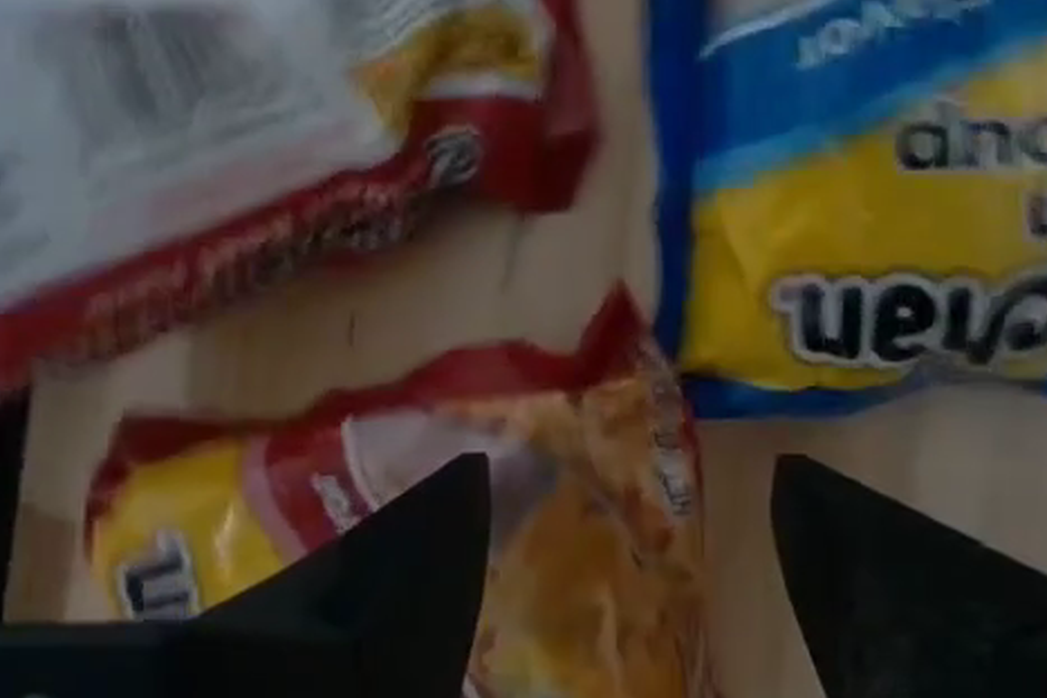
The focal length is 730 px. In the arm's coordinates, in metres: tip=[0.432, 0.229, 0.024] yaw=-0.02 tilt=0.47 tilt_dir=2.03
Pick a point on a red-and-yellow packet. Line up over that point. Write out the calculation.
Red-and-yellow packet: at (575, 562)
Spot straight below the gripper: (648, 490)
Error right in the picture ~ -0.012 m
Error up in the picture ~ -0.011 m
Picture right, in the arm's axes = (cos(yaw), sin(yaw)) = (cos(-0.02), sin(-0.02)) = (1.000, -0.020)
Picture up, in the arm's axes = (-sin(yaw), cos(yaw)) = (0.020, 1.000)
Move = error right * picture right + error up * picture up = -0.012 * (1.000, -0.020) + (-0.011) * (0.020, 1.000) = (-0.012, -0.011) m
Target = tip + move = (0.432, 0.229) + (-0.012, -0.011) = (0.420, 0.218) m
Distance to move = sqrt((-0.012)**2 + (-0.011)**2) = 0.016 m
Lined up before the move (within 0.02 m)? 0.016 < 0.02, so yes
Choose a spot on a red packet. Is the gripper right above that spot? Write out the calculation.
Red packet: at (196, 135)
Spot straight below the gripper: (648, 490)
Error right in the picture ~ -0.062 m
Error up in the picture ~ 0.053 m
Picture right, in the arm's axes = (cos(yaw), sin(yaw)) = (cos(-0.02), sin(-0.02)) = (1.000, -0.020)
Picture up, in the arm's axes = (-sin(yaw), cos(yaw)) = (0.020, 1.000)
Move = error right * picture right + error up * picture up = -0.062 * (1.000, -0.020) + 0.053 * (0.020, 1.000) = (-0.061, 0.054) m
Target = tip + move = (0.432, 0.229) + (-0.061, 0.054) = (0.371, 0.283) m
Distance to move = sqrt((-0.061)**2 + 0.054**2) = 0.081 m
Lined up (within 0.02 m)? 0.081 >= 0.02, so no
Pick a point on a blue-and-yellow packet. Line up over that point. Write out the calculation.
Blue-and-yellow packet: at (978, 205)
Spot straight below the gripper: (648, 490)
Error right in the picture ~ 0.045 m
Error up in the picture ~ 0.039 m
Picture right, in the arm's axes = (cos(yaw), sin(yaw)) = (cos(-0.02), sin(-0.02)) = (1.000, -0.020)
Picture up, in the arm's axes = (-sin(yaw), cos(yaw)) = (0.020, 1.000)
Move = error right * picture right + error up * picture up = 0.045 * (1.000, -0.020) + 0.039 * (0.020, 1.000) = (0.046, 0.038) m
Target = tip + move = (0.432, 0.229) + (0.046, 0.038) = (0.478, 0.267) m
Distance to move = sqrt(0.046**2 + 0.038**2) = 0.060 m
Lined up before the move (within 0.02 m)? 0.060 >= 0.02, so no
